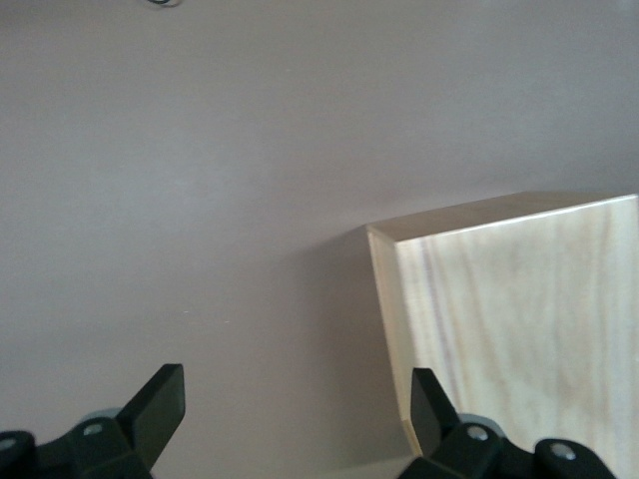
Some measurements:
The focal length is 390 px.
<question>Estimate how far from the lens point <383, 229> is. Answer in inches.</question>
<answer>I'd estimate 20.2 in.</answer>
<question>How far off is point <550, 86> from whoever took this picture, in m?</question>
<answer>0.594 m or so.</answer>
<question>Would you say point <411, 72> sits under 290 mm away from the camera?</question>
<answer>no</answer>
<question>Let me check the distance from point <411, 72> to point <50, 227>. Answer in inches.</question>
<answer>Just about 23.9 in.</answer>
